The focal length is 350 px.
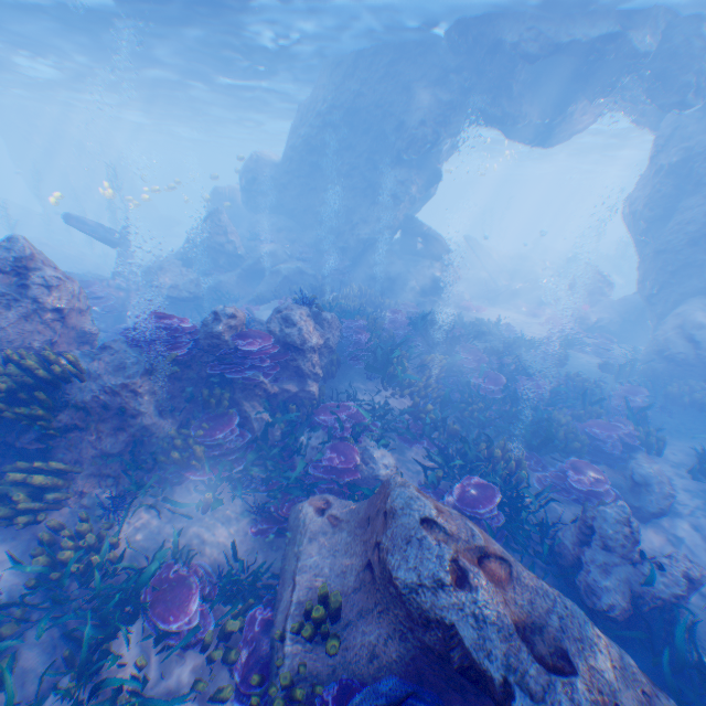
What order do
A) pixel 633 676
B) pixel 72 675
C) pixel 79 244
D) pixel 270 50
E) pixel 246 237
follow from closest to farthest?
pixel 633 676
pixel 72 675
pixel 270 50
pixel 246 237
pixel 79 244

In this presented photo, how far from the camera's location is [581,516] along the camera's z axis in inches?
255

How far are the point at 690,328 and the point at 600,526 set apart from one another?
11.4 metres

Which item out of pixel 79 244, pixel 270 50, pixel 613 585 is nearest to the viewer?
pixel 613 585

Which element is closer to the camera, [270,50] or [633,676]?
[633,676]

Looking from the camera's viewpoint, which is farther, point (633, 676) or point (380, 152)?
point (380, 152)

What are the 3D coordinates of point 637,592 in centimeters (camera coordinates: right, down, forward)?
(460, 389, 572)

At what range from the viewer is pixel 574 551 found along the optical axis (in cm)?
629

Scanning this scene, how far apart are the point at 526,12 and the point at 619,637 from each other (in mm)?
18509

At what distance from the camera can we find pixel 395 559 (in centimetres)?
438

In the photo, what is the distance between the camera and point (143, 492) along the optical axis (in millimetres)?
6312

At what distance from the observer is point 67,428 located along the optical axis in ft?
20.9

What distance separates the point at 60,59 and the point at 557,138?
96.2 feet

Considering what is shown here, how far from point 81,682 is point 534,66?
22612 millimetres

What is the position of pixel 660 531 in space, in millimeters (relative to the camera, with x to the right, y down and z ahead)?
(6884, 3992, 7910)

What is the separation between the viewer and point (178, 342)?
24.2 ft

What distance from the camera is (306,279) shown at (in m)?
18.4

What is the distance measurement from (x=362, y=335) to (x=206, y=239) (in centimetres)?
1325

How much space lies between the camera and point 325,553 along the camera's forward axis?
218 inches

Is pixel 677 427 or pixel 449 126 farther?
pixel 449 126

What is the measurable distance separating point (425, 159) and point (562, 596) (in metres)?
20.1

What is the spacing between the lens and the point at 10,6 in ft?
50.0

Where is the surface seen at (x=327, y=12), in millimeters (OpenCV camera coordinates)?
(-1021, -13406, 13906)
